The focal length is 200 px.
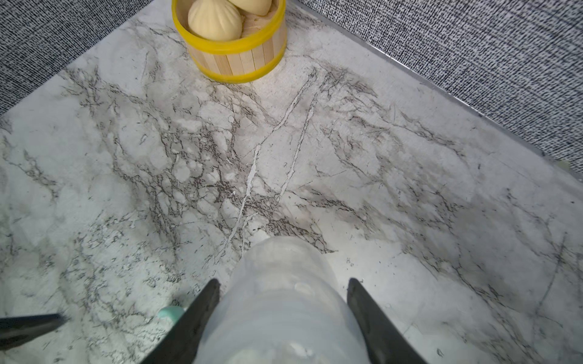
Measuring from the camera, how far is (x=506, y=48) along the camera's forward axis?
25.3 centimetres

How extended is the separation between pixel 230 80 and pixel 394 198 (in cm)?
29.3

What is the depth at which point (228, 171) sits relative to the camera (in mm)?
286

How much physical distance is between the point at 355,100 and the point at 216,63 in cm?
21.4

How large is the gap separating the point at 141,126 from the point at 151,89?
2.49 inches

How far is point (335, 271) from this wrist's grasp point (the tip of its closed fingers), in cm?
17.2

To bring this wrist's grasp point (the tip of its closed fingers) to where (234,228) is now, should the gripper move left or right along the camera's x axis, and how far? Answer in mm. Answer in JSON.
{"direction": "left", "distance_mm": 65}

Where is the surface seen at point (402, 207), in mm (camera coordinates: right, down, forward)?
(156, 37, 267)

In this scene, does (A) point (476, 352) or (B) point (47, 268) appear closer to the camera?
(A) point (476, 352)

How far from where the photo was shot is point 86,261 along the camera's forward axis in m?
0.254

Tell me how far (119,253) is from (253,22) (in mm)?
344

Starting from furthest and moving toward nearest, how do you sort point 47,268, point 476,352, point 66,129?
point 66,129
point 47,268
point 476,352

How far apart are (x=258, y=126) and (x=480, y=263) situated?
1.075ft

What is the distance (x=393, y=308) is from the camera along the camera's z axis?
0.233 m

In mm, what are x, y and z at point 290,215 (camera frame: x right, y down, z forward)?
(8, 47, 267)

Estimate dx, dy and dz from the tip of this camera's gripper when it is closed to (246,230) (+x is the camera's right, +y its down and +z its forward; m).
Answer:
(-0.049, 0.014, 0.167)

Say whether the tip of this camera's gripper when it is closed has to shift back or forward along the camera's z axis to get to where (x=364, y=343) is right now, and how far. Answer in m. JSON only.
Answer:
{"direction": "back", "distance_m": 0.024}

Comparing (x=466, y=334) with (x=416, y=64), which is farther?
(x=416, y=64)

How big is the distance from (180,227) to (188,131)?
131mm

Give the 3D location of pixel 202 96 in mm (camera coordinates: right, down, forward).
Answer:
(-128, -119, 323)

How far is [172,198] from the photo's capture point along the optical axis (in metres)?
0.276

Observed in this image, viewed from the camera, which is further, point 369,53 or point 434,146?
point 369,53

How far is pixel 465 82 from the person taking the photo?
302mm

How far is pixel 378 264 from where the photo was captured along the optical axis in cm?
24.7

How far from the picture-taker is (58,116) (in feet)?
1.038

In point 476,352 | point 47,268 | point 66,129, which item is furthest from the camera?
point 66,129

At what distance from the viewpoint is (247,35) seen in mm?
298
